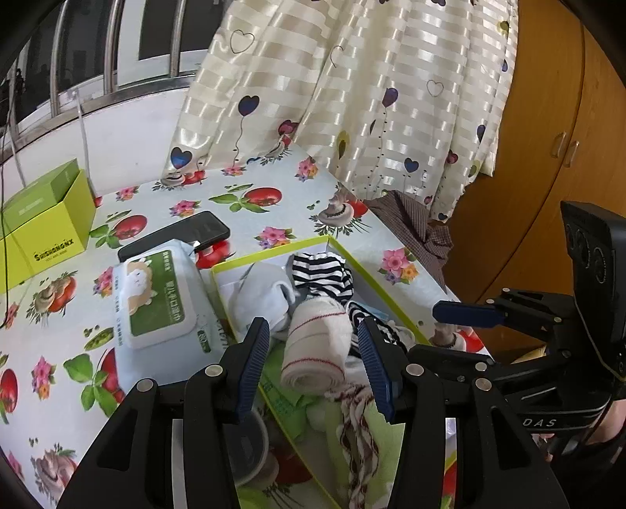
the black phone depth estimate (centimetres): 32
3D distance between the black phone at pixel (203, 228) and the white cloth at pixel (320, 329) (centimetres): 24
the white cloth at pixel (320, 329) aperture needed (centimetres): 4
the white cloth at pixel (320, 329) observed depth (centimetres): 16
